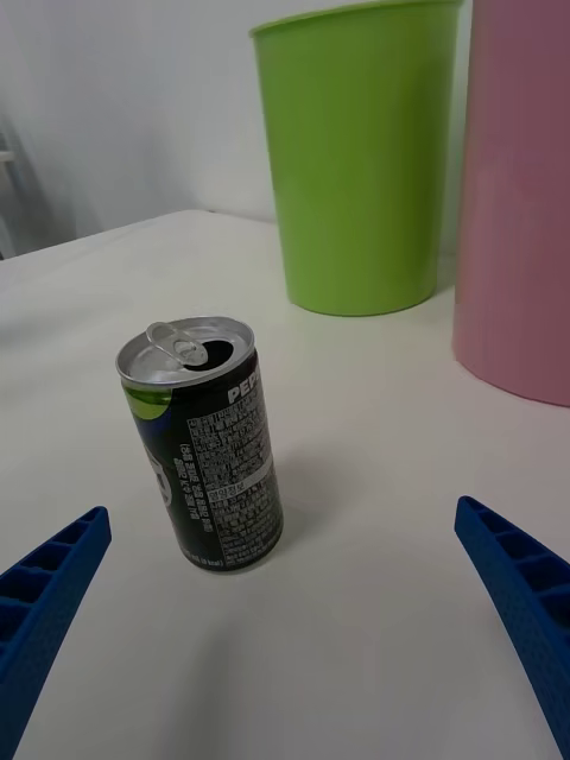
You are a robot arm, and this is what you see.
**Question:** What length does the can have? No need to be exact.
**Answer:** 112 mm

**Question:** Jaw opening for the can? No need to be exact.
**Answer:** 48 mm

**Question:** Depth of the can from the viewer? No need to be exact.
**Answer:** 169 mm

